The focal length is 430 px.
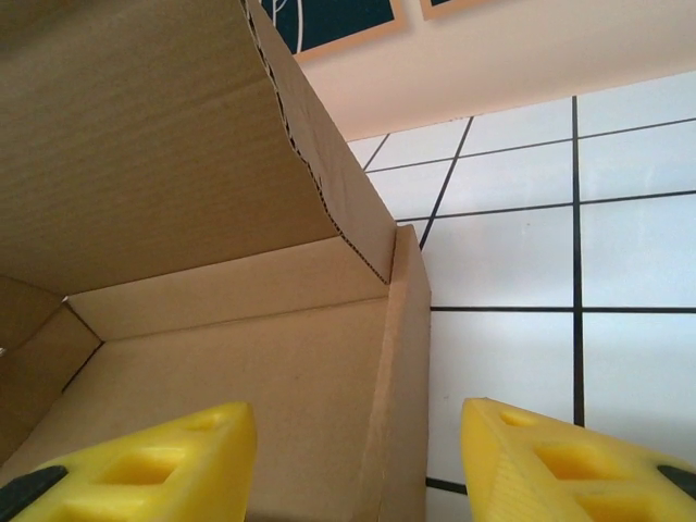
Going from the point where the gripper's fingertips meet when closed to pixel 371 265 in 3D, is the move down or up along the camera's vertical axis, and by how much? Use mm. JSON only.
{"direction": "up", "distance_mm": 34}

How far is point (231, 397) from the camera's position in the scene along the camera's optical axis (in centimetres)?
24.8

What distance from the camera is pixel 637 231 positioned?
9.57 inches

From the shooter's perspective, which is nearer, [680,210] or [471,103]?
[680,210]

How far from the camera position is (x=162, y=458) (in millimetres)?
70

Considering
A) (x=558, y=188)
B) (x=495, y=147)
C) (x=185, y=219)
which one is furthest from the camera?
(x=495, y=147)

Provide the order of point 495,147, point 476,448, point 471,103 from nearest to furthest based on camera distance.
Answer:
point 476,448 → point 495,147 → point 471,103

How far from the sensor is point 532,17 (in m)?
0.423

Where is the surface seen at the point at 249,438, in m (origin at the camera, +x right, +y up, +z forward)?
(-0.021, -0.037, 0.091)

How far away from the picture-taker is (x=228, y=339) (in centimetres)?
29.2

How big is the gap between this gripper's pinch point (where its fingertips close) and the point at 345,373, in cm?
14.1

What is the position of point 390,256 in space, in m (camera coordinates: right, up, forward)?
(0.022, 0.005, 0.223)

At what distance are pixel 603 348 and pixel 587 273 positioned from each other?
0.053 m

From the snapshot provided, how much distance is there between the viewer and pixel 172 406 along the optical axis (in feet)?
0.851

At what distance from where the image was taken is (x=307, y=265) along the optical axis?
26.0 cm

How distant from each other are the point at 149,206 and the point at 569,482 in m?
0.219

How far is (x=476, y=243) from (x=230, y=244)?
15.9 centimetres

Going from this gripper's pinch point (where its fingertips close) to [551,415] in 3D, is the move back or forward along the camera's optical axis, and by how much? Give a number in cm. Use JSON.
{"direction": "forward", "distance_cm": 8.4}

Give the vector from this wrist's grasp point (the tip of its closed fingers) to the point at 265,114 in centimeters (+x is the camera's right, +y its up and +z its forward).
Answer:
(-3.4, 9.4, 7.7)

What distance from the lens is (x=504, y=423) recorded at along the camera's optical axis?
77mm

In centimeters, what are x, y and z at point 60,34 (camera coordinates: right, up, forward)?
(-9.6, 7.7, 14.2)

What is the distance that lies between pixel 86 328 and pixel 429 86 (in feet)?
1.412

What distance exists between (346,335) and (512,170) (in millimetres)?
202

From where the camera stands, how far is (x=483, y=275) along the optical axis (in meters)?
0.259

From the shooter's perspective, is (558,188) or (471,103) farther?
(471,103)
